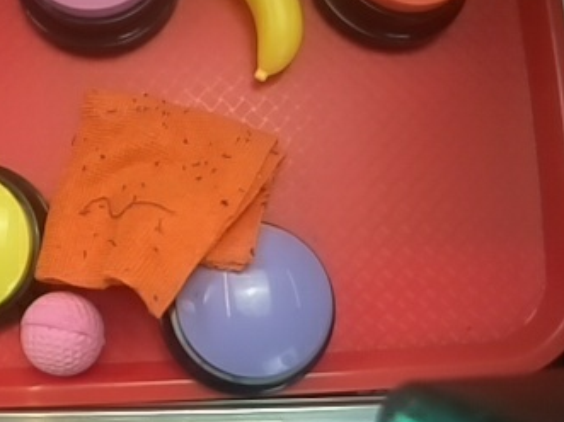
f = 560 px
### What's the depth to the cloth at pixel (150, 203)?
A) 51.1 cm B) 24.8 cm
B

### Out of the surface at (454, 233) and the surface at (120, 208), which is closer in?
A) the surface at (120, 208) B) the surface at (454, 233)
A

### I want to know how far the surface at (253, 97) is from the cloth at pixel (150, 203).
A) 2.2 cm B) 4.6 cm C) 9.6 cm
C

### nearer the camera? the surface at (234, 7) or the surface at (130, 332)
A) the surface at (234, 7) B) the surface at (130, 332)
B

